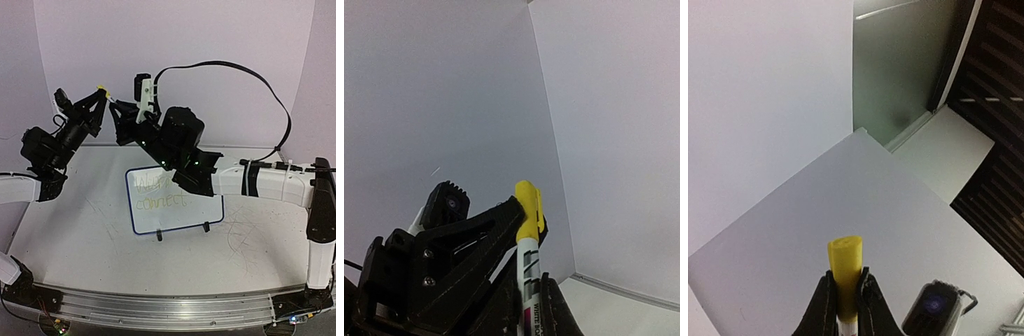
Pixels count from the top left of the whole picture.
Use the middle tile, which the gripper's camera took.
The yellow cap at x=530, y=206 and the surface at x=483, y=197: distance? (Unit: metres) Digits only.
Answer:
0.477
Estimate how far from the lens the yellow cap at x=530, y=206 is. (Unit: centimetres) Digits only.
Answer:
13.2
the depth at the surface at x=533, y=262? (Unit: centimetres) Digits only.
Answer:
9.7
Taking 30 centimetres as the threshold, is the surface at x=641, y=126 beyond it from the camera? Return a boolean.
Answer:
True
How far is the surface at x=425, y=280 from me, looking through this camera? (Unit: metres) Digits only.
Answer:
0.115
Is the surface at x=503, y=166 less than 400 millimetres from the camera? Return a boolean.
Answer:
False
